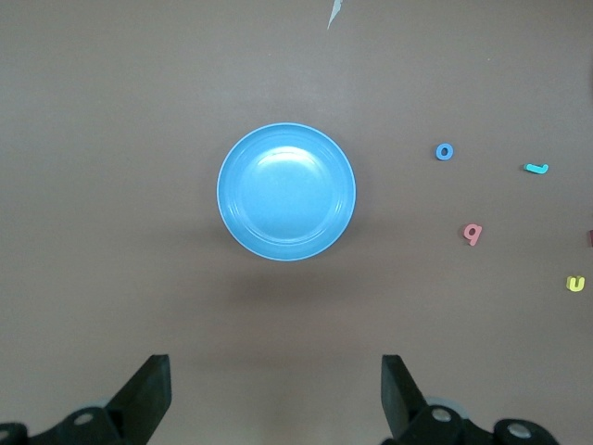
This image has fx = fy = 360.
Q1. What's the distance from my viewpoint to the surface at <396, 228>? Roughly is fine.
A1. About 549 mm

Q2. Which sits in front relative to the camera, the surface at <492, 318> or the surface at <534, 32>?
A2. The surface at <534, 32>

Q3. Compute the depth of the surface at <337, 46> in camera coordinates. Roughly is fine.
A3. About 498 mm

